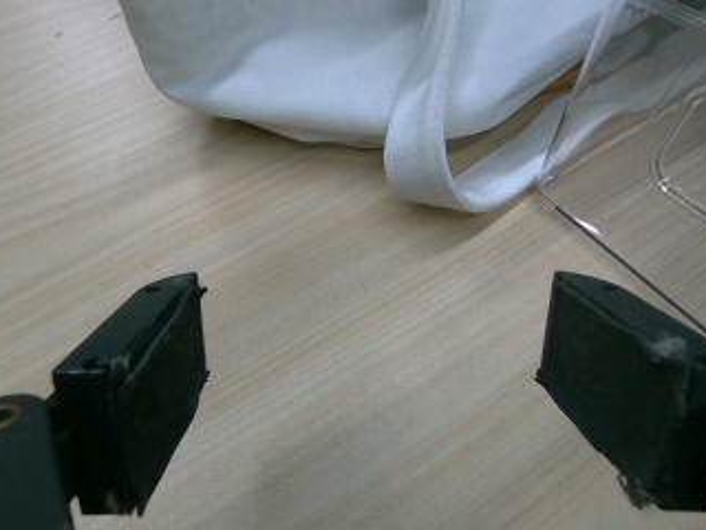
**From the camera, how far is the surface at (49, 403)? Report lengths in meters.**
The surface at (49, 403) sits about 0.064m away.

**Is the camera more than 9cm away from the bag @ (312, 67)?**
Yes

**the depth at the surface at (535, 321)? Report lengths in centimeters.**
Approximately 15.8cm.

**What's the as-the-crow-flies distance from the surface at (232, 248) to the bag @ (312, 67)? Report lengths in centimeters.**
Roughly 7.6cm.

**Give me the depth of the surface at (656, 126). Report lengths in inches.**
About 8.1in.

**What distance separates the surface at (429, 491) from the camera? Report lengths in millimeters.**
Approximately 129mm.

